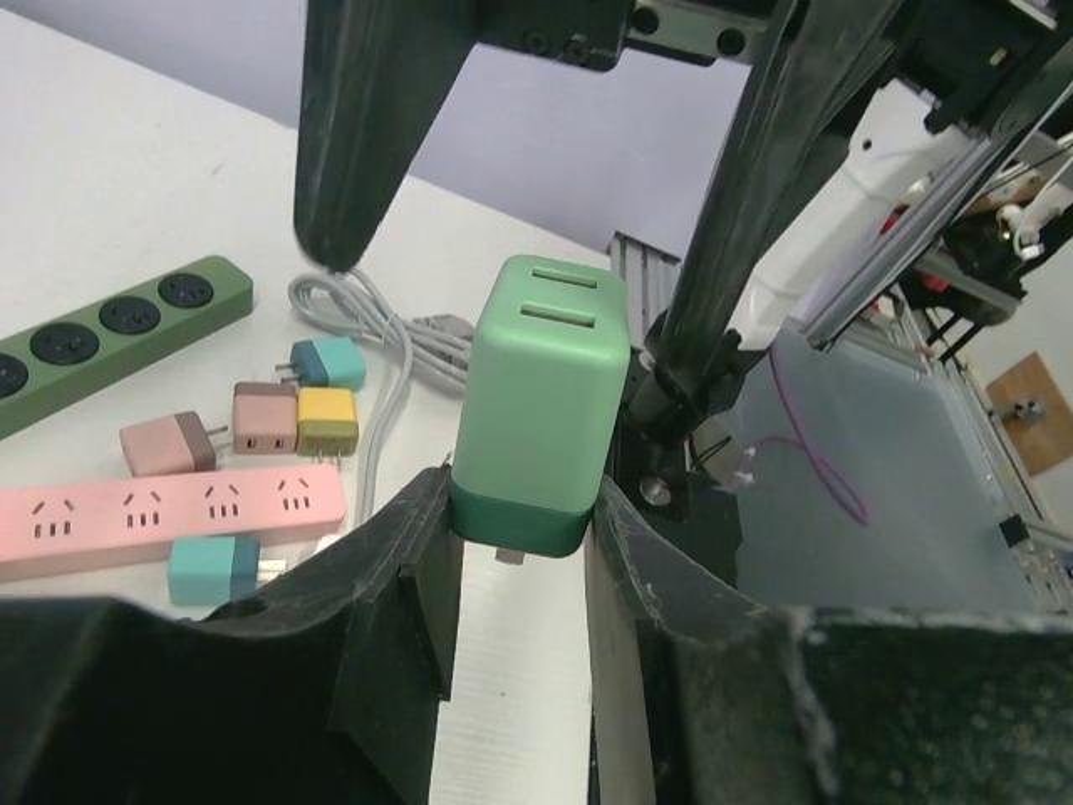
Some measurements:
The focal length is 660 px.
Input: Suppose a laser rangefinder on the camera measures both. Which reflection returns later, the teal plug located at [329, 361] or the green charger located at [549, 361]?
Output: The teal plug
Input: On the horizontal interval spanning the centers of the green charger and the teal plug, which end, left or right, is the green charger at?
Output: Right
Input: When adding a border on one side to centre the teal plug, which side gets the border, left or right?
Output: Left
